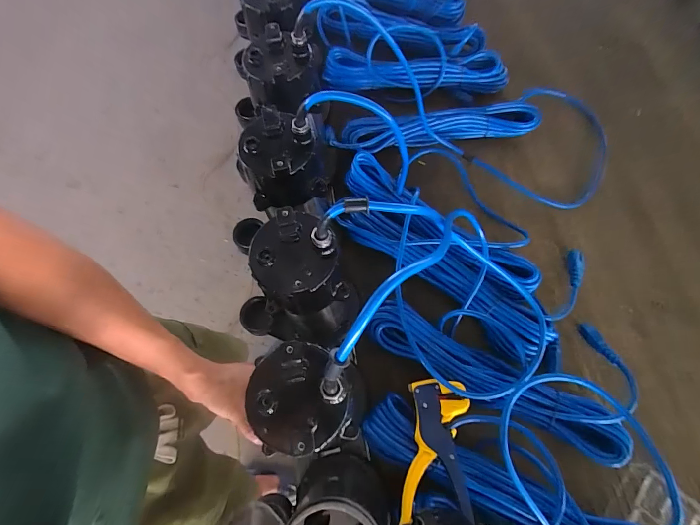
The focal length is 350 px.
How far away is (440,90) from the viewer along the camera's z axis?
2.271ft

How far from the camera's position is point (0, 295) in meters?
0.321

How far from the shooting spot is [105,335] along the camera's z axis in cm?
37.7

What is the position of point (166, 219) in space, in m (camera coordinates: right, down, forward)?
(-0.828, -0.196, 1.564)

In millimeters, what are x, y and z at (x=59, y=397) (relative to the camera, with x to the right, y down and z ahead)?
(-256, 119, 306)

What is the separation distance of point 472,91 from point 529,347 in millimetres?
504

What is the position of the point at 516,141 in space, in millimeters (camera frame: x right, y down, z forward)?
(313, -227, 650)

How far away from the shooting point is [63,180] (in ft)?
5.019

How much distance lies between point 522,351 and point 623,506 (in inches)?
8.54

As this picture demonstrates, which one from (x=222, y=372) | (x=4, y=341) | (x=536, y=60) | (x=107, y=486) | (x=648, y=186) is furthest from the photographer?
(x=536, y=60)

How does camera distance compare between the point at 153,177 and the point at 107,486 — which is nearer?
the point at 107,486

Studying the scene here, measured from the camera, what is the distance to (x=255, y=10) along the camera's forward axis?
45.9 centimetres

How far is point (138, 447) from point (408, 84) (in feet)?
2.325

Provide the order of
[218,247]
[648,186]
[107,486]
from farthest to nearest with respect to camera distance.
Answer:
[218,247]
[648,186]
[107,486]

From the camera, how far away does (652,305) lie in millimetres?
546

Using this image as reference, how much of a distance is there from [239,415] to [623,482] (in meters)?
0.508

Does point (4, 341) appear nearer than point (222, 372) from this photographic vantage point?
Yes

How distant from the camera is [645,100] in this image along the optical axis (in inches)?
32.35

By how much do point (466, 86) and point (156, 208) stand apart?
1.434 metres

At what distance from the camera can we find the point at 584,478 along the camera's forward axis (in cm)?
47.3

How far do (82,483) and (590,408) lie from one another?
0.563m

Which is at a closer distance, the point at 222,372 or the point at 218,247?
the point at 222,372

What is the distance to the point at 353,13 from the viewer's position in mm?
708
